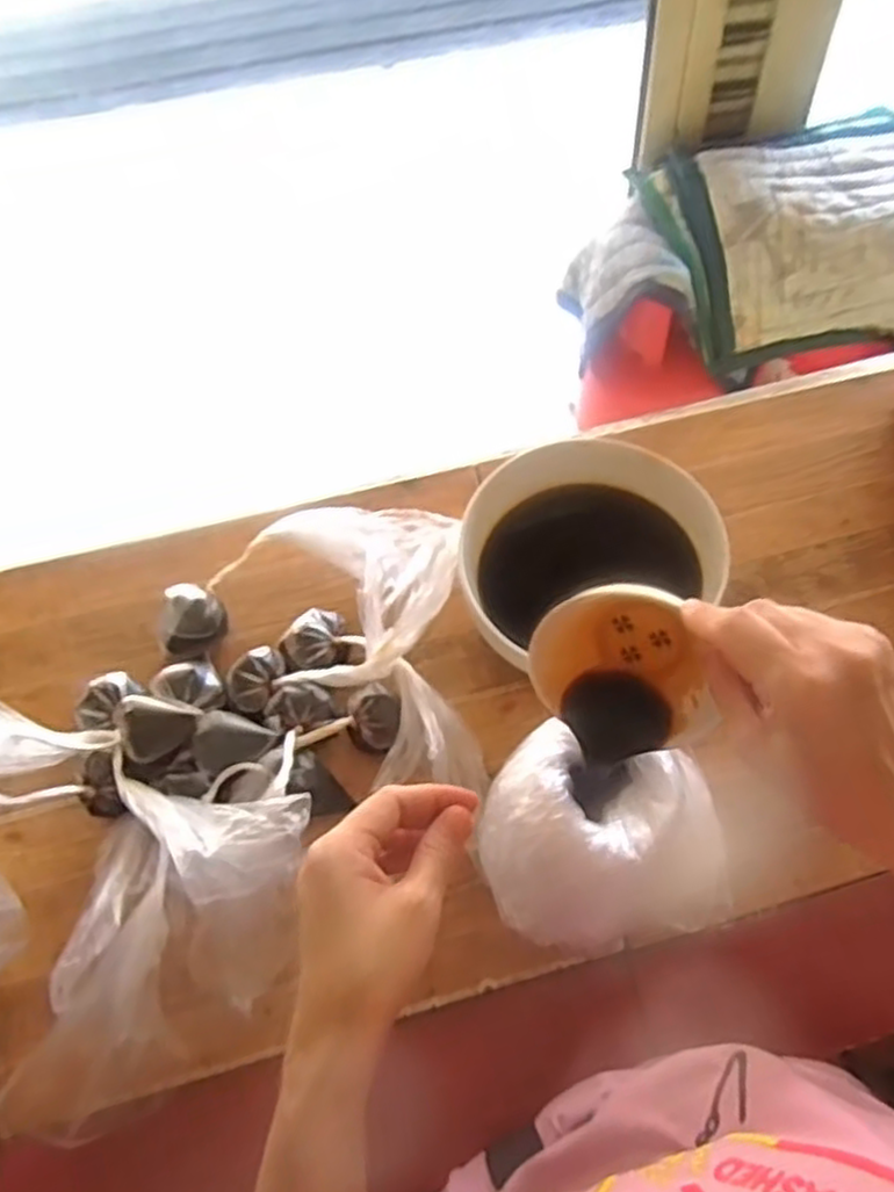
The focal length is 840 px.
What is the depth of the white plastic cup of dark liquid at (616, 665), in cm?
45.5
